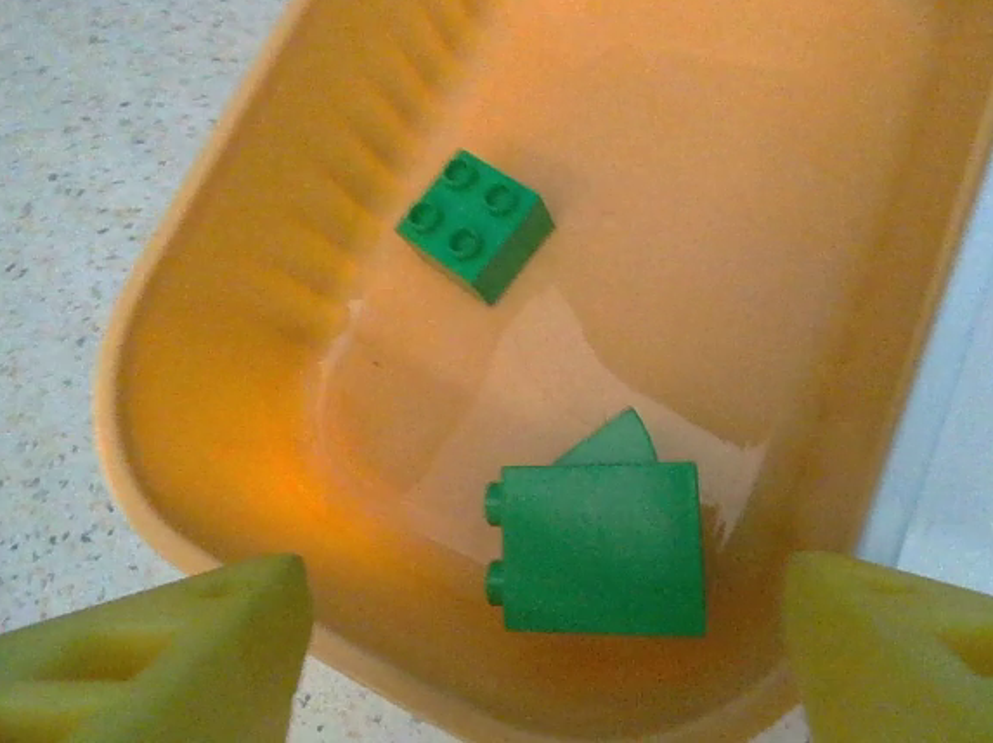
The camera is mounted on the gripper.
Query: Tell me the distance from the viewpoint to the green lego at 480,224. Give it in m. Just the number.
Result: 0.190
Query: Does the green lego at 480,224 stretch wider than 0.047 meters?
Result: nope
